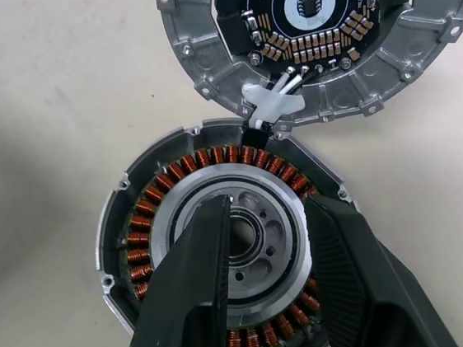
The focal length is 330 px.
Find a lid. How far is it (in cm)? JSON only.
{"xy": [315, 37], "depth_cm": 10.9}
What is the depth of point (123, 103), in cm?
16.3
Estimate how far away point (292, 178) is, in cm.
13.1
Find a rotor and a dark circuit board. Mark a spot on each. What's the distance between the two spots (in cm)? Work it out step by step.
Rotor: at (245, 237), depth ≈ 11.9 cm
Dark circuit board: at (306, 7), depth ≈ 10.3 cm
Offset in the image plane ≈ 7.9 cm
Depth offset = 11.9 - 10.3 = 1.6 cm
Total distance = √(offset in the image plane² + depth offset²) = √(7.9² + 1.6²) = 8.1 cm
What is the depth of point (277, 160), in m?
0.133
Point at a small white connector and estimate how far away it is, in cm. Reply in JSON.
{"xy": [272, 103], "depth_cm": 12.2}
